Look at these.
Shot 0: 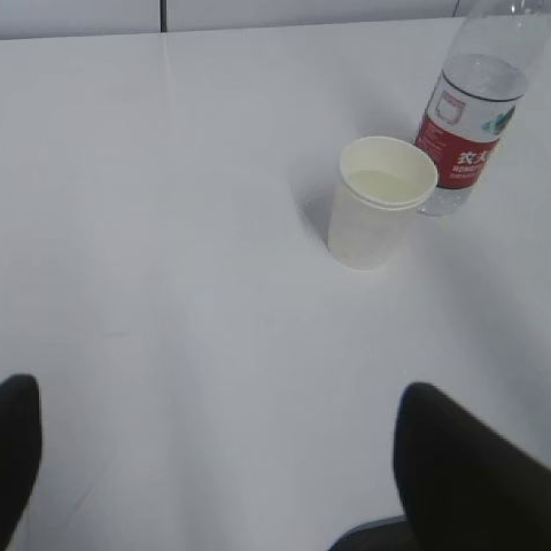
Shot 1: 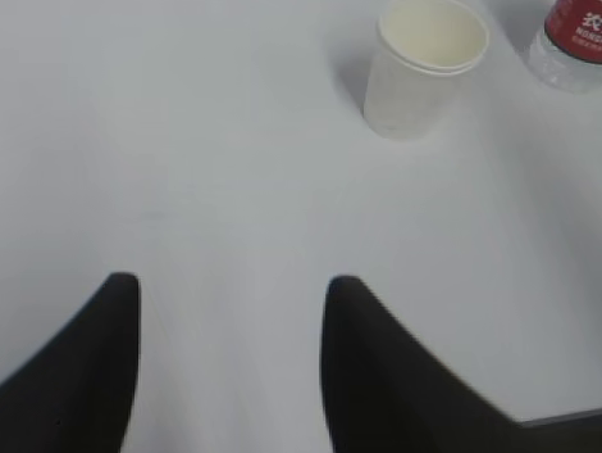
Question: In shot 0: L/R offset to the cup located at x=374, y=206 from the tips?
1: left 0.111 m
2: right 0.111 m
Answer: 2

